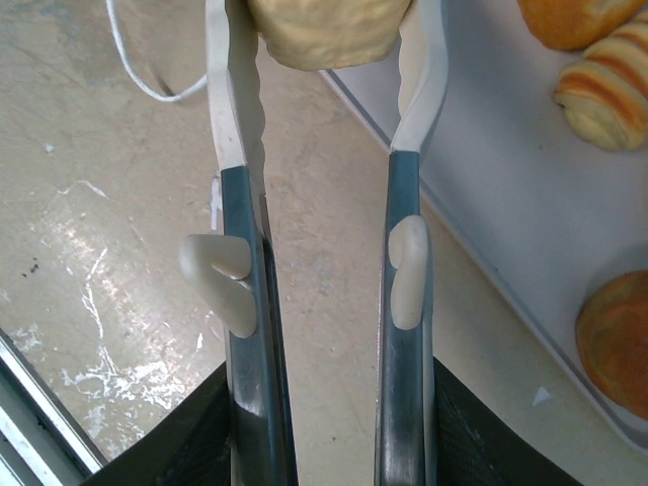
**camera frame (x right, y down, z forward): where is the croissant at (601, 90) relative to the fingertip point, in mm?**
[160, -120, 132]

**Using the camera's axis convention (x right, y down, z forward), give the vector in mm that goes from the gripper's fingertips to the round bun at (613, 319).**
[165, 13, 131]

